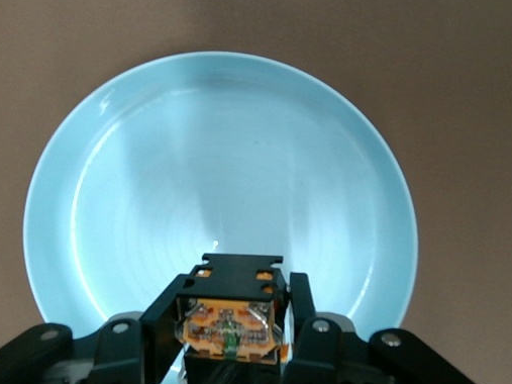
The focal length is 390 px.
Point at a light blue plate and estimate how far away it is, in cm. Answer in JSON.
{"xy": [227, 153], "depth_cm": 19.0}
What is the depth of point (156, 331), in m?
0.12
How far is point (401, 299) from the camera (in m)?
0.19
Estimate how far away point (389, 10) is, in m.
0.18
